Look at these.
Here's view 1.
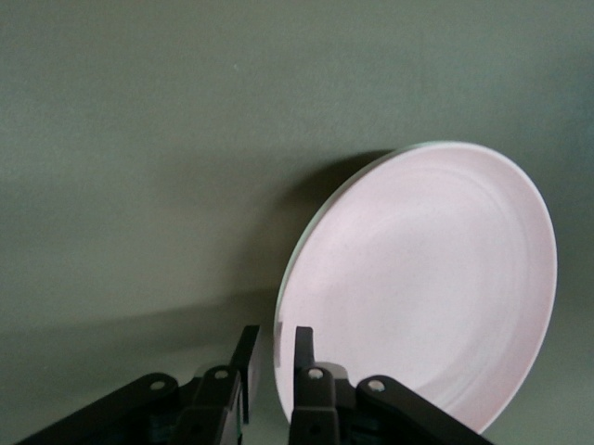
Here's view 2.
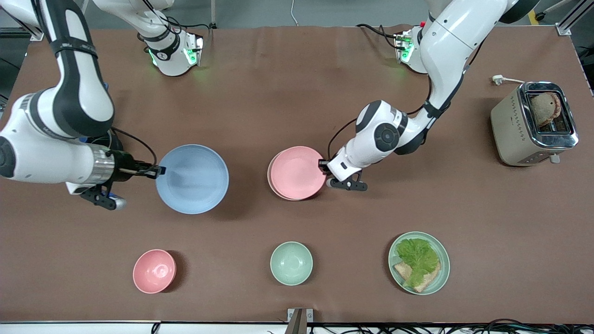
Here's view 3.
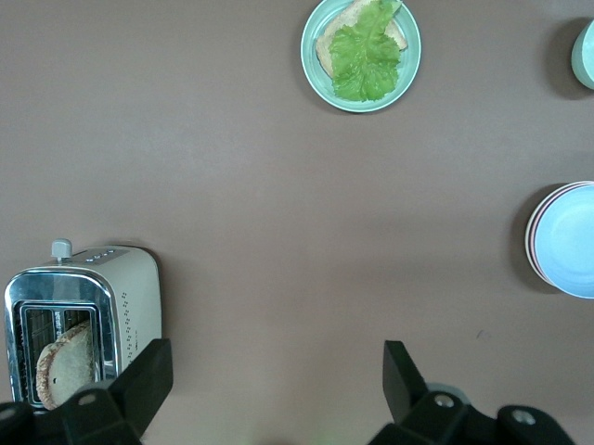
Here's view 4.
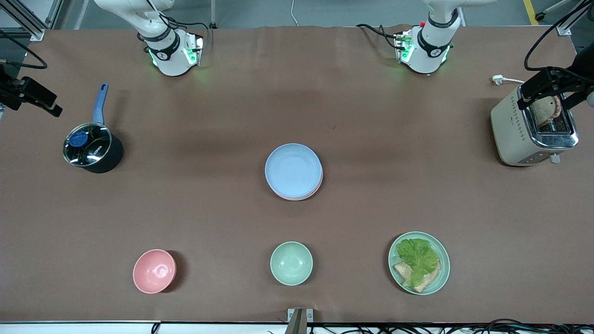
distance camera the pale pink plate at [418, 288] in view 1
Depth: 216 mm.
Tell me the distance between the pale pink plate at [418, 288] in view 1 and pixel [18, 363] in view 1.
About 209 mm apart.
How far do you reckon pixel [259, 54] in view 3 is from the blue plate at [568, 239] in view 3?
635 mm or so.
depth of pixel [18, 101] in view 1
Looks like 146 mm.
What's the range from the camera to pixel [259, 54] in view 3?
604 mm, roughly.
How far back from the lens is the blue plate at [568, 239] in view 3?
I'd say 640 mm.
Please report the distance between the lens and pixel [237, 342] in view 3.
677 mm or so.
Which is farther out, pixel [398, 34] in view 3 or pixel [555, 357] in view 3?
My answer is pixel [555, 357] in view 3.
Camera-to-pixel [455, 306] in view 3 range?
672 mm, roughly.
